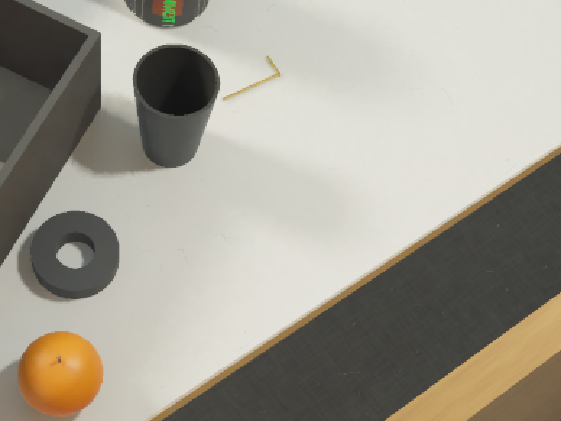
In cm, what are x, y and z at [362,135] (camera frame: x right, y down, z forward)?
(7.4, -6.8, 115.2)

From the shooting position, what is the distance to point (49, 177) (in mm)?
1073

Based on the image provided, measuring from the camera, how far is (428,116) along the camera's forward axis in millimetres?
1170

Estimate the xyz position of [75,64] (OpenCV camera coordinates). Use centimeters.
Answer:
(-16.1, -11.5, 100.6)

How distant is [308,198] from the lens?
111.7 cm

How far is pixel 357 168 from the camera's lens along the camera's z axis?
113.6cm

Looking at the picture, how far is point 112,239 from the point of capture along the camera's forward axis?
41.58 inches

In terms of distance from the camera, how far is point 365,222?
1114mm

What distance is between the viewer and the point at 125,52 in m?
1.16

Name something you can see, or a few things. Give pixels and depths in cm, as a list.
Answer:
- cup [174,93]: 109.5 cm

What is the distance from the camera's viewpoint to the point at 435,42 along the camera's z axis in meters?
1.21
